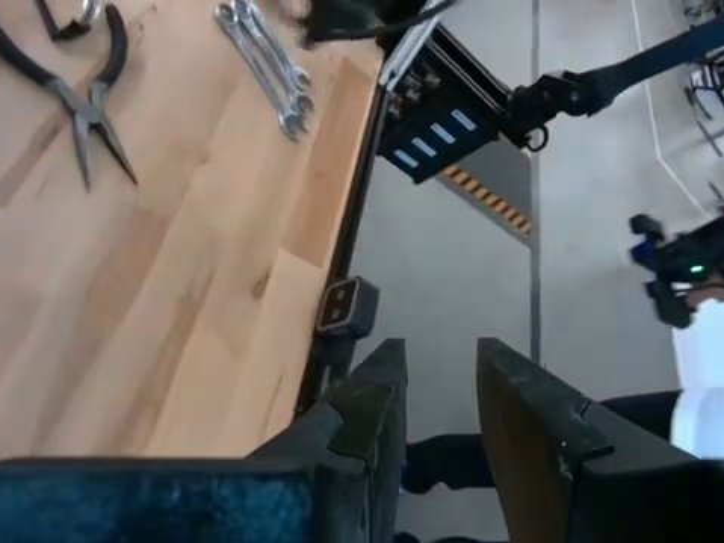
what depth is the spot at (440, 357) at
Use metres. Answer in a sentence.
Along the camera's viewing axis, the spot at (440, 357) is 1.64 m out.
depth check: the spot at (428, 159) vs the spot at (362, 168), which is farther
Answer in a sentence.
Comparing the spot at (362, 168) and the spot at (428, 159), the more distant object is the spot at (428, 159).
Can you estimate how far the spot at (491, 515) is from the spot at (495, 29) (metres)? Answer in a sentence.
A string stretched from the spot at (495, 29) to the spot at (491, 515) would measure 2.46 m.
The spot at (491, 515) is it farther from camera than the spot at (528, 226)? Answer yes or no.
No
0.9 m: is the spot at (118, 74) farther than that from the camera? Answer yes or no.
No
